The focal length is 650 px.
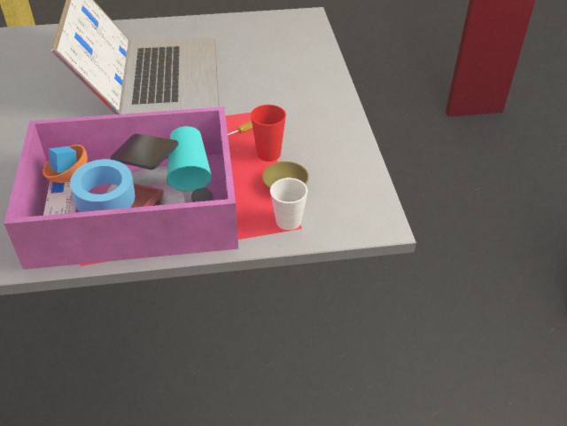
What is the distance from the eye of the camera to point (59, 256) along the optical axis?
118.8 centimetres

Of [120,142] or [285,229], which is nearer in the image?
[285,229]

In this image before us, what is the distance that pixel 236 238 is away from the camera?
1.218 m

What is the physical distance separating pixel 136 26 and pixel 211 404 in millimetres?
1165

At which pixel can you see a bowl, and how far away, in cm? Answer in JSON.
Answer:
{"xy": [284, 172], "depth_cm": 138.9}

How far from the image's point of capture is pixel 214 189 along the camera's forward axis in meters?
1.356

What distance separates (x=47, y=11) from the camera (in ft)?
12.774

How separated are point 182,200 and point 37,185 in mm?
291

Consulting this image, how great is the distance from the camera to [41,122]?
132.7 cm

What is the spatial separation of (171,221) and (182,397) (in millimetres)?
1059

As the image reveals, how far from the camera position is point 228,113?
61.28 inches

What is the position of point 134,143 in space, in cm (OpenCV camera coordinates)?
(-30.0, -14.0, 130.1)

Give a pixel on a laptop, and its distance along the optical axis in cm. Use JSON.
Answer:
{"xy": [135, 64], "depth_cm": 169.0}

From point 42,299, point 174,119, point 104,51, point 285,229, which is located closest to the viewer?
point 285,229

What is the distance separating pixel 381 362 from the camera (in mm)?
2145

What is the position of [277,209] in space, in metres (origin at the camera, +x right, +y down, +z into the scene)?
(-0.011, -0.008, 1.237)

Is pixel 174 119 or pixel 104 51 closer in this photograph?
pixel 174 119

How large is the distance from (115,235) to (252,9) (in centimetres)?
303.1

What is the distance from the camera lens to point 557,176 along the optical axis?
282.4cm
